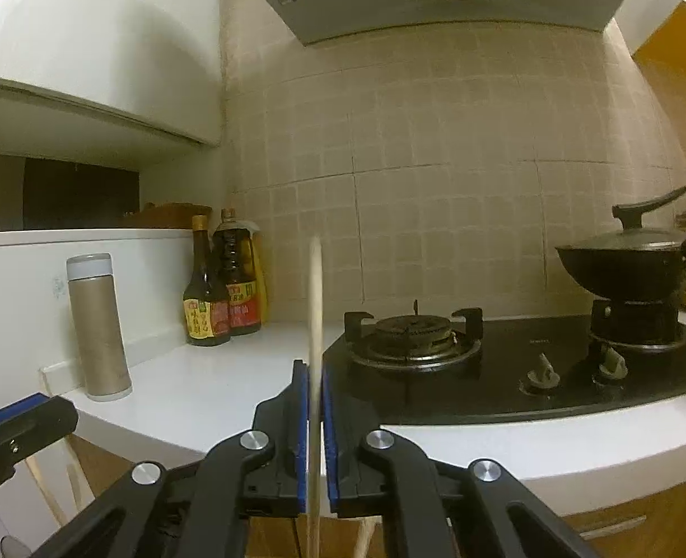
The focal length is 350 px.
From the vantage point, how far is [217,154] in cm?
87.5

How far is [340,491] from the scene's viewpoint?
0.067 metres

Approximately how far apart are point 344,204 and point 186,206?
387mm

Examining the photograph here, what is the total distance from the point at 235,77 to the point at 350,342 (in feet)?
2.729

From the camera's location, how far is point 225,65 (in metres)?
0.869

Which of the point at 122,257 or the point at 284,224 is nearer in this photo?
the point at 122,257

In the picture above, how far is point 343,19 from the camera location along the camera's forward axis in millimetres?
703

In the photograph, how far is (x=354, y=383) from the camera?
427mm

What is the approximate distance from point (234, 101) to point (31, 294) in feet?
2.506

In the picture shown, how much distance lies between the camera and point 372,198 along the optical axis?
80.6cm

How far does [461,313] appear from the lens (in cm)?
52.4

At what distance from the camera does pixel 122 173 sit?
0.889 meters

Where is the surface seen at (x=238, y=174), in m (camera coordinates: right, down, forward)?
(-0.283, -0.290, 0.889)

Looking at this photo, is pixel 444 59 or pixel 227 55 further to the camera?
pixel 227 55

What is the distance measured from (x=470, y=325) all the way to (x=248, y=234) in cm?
53.5

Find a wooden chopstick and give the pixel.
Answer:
(315, 307)

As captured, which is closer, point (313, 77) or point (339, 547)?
point (339, 547)

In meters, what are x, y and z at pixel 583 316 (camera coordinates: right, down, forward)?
(0.520, 0.074, 0.609)
